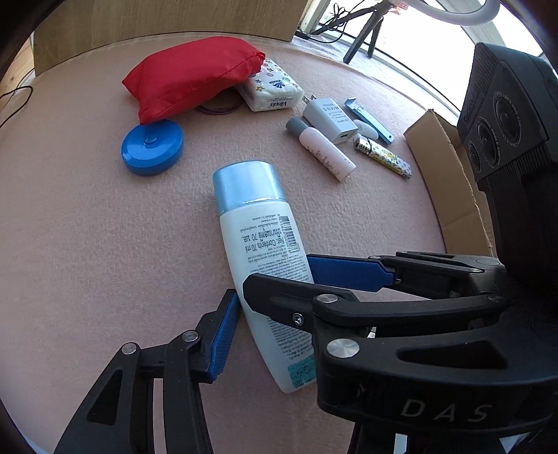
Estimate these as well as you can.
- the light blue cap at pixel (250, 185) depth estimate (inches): 4.8
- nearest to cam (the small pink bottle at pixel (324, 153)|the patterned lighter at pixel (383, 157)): small pink bottle
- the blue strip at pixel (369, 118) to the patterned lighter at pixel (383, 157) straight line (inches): 2.5
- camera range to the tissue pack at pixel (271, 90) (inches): 6.2
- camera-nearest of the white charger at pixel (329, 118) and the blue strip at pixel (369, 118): white charger
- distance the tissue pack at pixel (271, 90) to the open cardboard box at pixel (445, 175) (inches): 8.7
